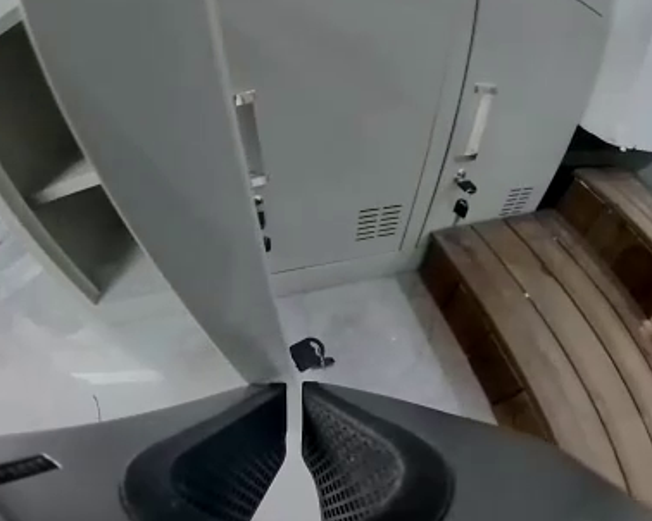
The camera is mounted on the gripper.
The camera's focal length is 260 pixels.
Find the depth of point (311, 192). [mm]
approximately 318 mm

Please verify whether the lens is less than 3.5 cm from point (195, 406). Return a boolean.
false

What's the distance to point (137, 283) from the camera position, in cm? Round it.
approximately 39 cm

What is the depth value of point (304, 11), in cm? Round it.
approximately 17 cm

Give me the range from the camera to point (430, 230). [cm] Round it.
approximately 43 cm

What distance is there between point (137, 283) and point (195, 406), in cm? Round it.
approximately 42 cm

